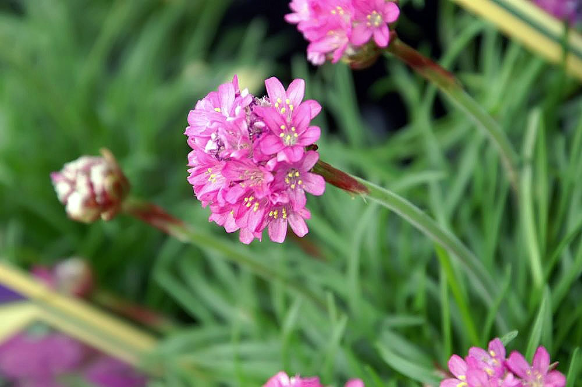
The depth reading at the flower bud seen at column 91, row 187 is 147 mm.
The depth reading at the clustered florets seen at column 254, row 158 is 113 mm.
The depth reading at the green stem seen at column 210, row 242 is 149 mm.
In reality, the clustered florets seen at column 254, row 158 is 20 mm wide.
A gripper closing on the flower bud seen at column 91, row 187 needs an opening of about 11 mm.
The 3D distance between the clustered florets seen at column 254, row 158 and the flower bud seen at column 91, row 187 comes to 43 mm.
